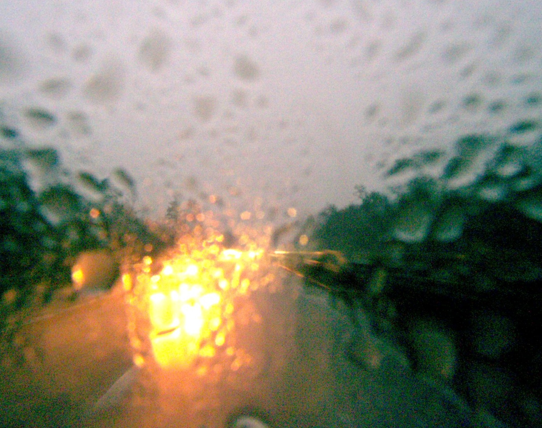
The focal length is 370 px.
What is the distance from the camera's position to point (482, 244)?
4898 cm

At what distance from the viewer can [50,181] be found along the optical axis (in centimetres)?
5933

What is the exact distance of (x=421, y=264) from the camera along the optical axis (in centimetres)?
871

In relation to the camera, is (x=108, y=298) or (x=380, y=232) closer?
(x=108, y=298)

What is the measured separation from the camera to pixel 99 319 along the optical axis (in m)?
9.16

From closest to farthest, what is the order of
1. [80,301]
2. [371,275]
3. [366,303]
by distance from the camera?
1. [366,303]
2. [371,275]
3. [80,301]

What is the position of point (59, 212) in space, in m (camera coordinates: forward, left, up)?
(60.25, 35.24, 0.24)

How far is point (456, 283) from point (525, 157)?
38.9 m

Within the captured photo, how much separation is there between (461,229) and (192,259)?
48.6 m

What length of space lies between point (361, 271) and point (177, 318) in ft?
21.8

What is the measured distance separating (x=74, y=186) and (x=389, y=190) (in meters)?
58.9

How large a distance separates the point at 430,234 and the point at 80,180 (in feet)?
193

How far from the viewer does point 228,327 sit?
7435mm

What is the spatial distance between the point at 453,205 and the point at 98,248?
56887mm

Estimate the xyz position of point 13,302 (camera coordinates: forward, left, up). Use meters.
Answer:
(13.22, 9.75, -3.32)

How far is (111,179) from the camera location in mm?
76922

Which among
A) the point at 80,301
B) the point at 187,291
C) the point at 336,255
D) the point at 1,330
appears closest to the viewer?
the point at 1,330

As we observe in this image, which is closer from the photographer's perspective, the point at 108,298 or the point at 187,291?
the point at 108,298

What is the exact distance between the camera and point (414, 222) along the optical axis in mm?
72763

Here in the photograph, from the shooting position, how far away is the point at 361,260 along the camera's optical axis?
13.5m

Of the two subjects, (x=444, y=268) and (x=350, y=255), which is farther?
(x=350, y=255)

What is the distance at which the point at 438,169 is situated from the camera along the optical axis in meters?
80.0

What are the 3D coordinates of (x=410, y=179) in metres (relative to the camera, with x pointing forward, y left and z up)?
(80.61, -28.36, 6.72)
